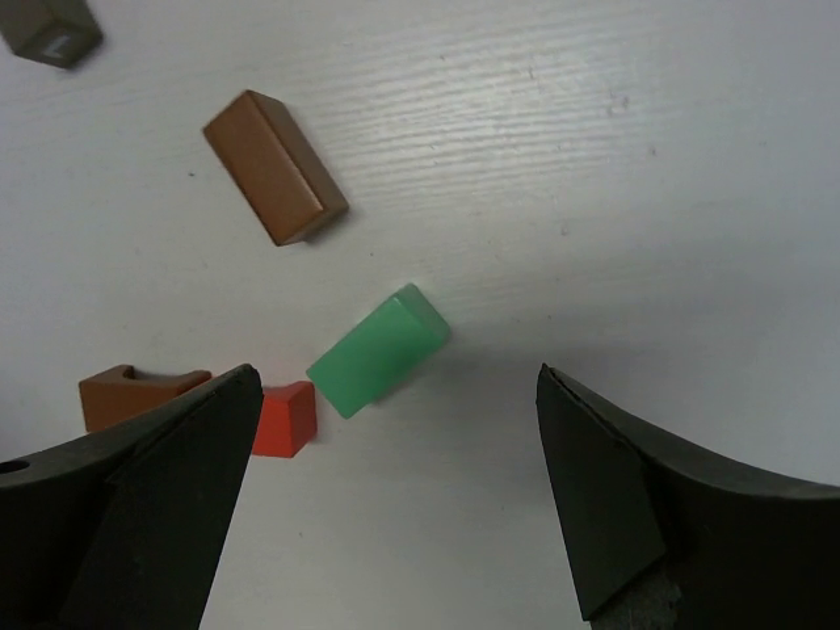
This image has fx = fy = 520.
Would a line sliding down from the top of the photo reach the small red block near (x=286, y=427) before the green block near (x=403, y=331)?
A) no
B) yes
A
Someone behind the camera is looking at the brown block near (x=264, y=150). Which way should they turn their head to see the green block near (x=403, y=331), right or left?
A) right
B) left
A
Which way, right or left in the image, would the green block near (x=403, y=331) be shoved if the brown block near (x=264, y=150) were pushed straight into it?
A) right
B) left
A
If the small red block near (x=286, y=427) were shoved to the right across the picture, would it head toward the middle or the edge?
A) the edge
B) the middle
B
